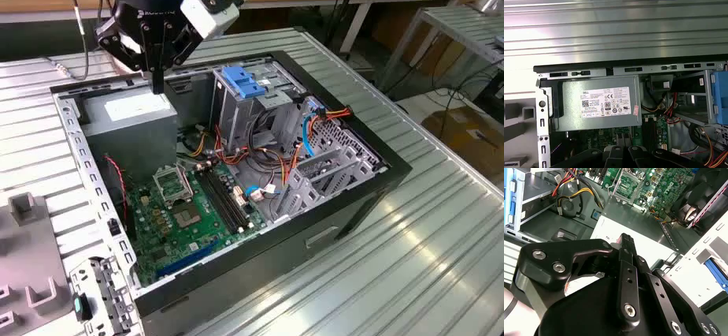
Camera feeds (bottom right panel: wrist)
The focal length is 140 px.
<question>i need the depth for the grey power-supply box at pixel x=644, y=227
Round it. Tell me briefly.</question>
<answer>The grey power-supply box at pixel x=644, y=227 sits about 24 centimeters away.</answer>
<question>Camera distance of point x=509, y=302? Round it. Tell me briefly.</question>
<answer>Close to 39 centimeters.</answer>
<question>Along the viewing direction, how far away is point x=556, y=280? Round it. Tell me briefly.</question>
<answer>It's 7 centimeters away.</answer>
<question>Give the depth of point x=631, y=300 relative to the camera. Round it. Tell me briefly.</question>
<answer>I'd estimate 7 centimeters.</answer>
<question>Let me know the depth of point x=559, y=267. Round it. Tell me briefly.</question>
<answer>7 centimeters or so.</answer>
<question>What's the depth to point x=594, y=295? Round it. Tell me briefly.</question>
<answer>Approximately 7 centimeters.</answer>
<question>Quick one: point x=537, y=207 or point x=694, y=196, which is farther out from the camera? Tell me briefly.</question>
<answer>Point x=537, y=207 is deeper.</answer>
